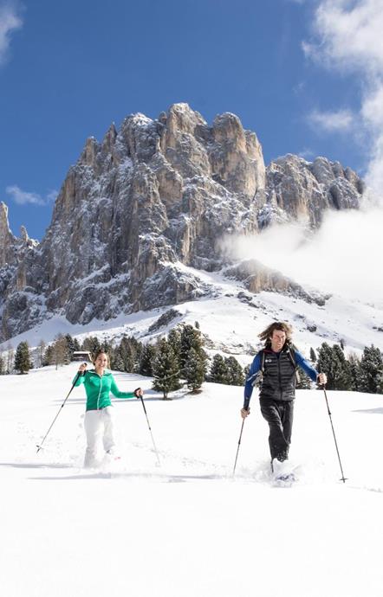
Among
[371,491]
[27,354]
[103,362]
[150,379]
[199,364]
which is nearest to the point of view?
[371,491]

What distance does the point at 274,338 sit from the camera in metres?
7.04

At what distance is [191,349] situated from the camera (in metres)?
40.7

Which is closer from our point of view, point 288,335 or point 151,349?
point 288,335

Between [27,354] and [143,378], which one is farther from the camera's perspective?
[27,354]

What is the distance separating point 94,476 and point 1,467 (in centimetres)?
189

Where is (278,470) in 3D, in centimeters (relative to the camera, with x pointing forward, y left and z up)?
(600, -119, -235)

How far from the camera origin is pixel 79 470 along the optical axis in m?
7.08

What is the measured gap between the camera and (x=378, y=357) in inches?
2330

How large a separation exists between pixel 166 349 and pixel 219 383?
1297 centimetres

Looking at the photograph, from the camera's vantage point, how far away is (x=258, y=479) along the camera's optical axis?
593 cm

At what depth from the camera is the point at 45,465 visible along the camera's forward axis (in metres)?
7.68

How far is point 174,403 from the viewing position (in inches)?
1258

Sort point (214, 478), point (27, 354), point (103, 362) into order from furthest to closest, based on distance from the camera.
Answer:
1. point (27, 354)
2. point (103, 362)
3. point (214, 478)

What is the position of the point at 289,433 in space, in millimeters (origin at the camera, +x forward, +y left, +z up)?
(6914, -1550, -2138)

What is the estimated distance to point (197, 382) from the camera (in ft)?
127

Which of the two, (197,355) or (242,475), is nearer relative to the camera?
(242,475)

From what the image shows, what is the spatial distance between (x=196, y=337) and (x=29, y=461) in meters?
35.0

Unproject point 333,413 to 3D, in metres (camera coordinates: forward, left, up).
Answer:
(21.39, -6.91, -5.60)

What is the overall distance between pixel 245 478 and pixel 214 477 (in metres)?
0.57

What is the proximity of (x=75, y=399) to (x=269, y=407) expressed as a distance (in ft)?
112

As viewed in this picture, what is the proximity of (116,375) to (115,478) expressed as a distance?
55.8 meters

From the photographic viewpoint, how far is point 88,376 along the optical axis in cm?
835
